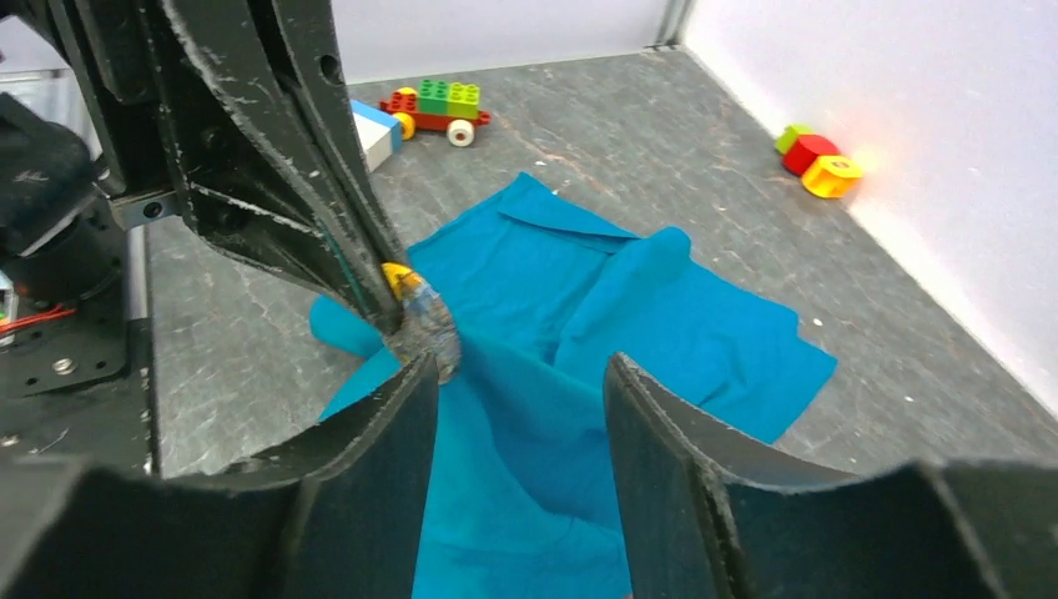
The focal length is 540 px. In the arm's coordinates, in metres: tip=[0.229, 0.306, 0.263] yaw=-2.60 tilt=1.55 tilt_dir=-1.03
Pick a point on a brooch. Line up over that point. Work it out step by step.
Brooch: pixel (433, 327)
Where the gripper would land: (468, 554)
Error right in the picture: about -0.025 m
Error up in the picture: about 0.016 m
Picture right, in the arm's axes = (cos(yaw), sin(yaw)) = (cos(-2.60), sin(-2.60)) = (-0.857, -0.516)
Picture up, in the arm's axes = (-sin(yaw), cos(yaw)) = (0.516, -0.857)
Move = error right * picture right + error up * picture up = -0.025 * (-0.857, -0.516) + 0.016 * (0.516, -0.857) = (0.030, -0.001) m
Goal = tip + move = (0.229, 0.306) + (0.030, -0.001) = (0.259, 0.305) m
Length of the move = sqrt(0.030^2 + (-0.001)^2) = 0.030 m
Already lined up (within 0.02 m)? 0.030 >= 0.02, so no
